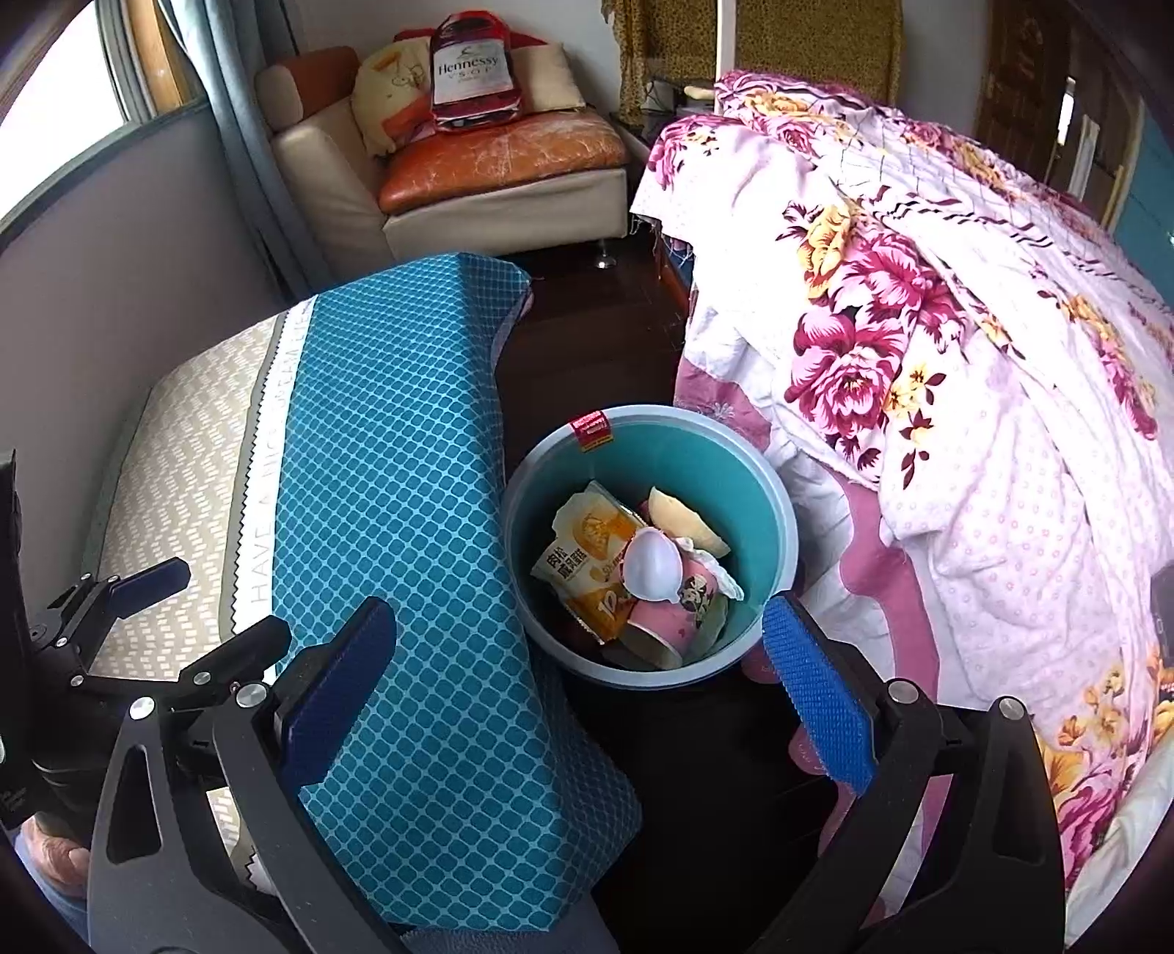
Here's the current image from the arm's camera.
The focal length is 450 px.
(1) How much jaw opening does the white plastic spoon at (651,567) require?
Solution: 5.2 centimetres
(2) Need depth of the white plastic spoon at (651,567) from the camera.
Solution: 37.0 centimetres
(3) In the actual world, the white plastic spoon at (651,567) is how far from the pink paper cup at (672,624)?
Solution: 5.2 centimetres
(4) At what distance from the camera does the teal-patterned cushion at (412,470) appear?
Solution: 31.4 centimetres
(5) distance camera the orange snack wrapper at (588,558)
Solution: 38.1 centimetres
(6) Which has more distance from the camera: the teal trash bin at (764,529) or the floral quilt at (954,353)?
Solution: The teal trash bin
